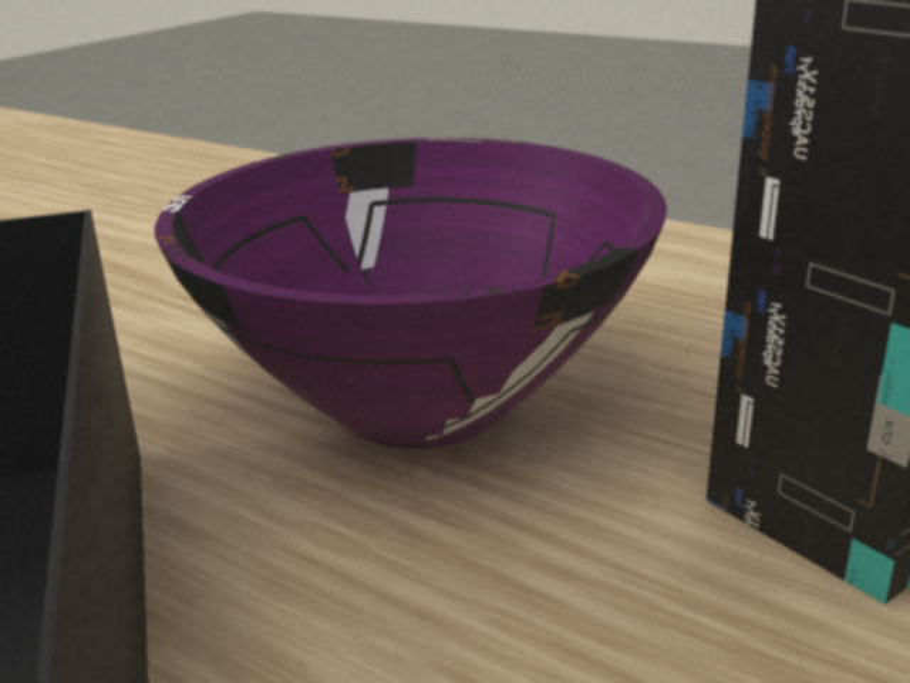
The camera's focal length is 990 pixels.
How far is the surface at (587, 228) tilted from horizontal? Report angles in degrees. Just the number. 61
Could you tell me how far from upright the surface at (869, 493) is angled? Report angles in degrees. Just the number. 0
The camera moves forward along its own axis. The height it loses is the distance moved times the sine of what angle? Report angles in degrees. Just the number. 26
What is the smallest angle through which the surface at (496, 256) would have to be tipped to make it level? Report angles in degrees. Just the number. 54
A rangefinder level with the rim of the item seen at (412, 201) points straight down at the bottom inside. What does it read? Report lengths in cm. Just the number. 7
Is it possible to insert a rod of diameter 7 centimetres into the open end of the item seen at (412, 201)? Yes.
